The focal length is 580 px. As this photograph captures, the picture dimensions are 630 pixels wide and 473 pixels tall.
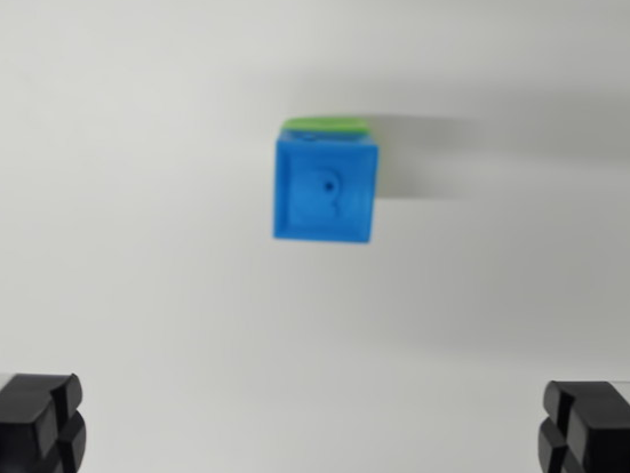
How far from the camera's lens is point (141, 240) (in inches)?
16.83

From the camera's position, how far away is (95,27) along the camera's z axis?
387 millimetres

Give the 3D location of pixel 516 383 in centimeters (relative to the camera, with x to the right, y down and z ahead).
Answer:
(15.7, 11.5, 45.2)

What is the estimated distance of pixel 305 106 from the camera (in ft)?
1.30

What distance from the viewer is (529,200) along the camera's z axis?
1.346 ft

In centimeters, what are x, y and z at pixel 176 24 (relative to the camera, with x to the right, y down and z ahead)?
(-9.1, -13.9, 38.4)

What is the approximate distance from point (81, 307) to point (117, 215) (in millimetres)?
80

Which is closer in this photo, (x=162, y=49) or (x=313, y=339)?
(x=162, y=49)

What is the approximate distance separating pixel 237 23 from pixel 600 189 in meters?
0.27

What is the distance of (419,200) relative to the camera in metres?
0.41

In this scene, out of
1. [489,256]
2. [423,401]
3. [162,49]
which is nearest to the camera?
[162,49]

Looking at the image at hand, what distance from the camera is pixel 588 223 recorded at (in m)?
0.41

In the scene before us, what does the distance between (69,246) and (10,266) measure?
0.158 ft

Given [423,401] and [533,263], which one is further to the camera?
[423,401]

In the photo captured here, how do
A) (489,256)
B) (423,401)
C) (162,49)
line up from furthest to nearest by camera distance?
(423,401), (489,256), (162,49)

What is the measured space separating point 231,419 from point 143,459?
8.4 cm

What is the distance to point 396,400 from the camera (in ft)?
1.51

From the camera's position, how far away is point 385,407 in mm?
461

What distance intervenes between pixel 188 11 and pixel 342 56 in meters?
0.10

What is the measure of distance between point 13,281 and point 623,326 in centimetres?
45.9

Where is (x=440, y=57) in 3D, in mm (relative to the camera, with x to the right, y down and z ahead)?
(83, -119, 385)

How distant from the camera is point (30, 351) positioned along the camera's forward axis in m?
0.46

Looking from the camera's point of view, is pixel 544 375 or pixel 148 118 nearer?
pixel 148 118
